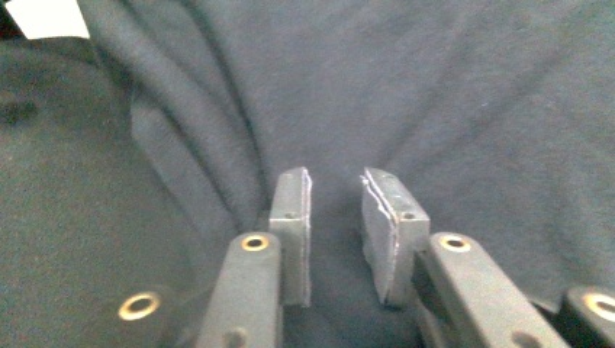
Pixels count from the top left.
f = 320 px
[request] Nearer to camera: pixel (428, 312), or the cloth at (466, 94)? Reply in plain English.
[reply] Pixel (428, 312), by the look of it.
[request] Is pixel (496, 39) at less than 7 cm from the camera? (yes/no)
[reply] No.
[request] Which is nearer to the camera, would you say: pixel (209, 312) or pixel (116, 67)? Reply in plain English.
[reply] Pixel (209, 312) is closer to the camera.
[request] Compute the depth of pixel (505, 116) in camera coordinates. Reply in plain English.
[reply] Depth: 16.1 cm.
[request] In this photo, does pixel (189, 138) lie less than 8.1 cm from the point the shot was taken from? (yes/no)
[reply] No.
[request] Distance of pixel (383, 42) from the lens? Reply in plain English.
[reply] 17.8 cm from the camera.
[request] Measure the straight-line distance from pixel (383, 42) to the cloth at (466, 94). Reply in plain English.
[reply] Around 5.4 cm, point to point.
[request] What's the 3D distance pixel (428, 312) to pixel (505, 116)? Reply in plain English.
[reply] It's about 13.4 cm.
